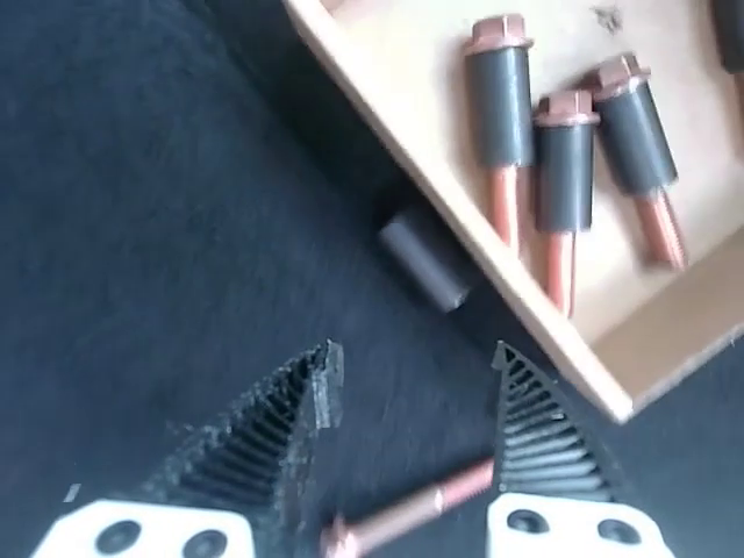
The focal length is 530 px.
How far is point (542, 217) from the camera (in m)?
0.19
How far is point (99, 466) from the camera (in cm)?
19.1
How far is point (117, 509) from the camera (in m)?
0.08
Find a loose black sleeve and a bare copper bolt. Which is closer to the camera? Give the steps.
Loose black sleeve: at (424, 262), depth ≈ 17.8 cm
Bare copper bolt: at (407, 516), depth ≈ 19.9 cm
Compare the depths: 17.8 < 19.9
Answer: loose black sleeve
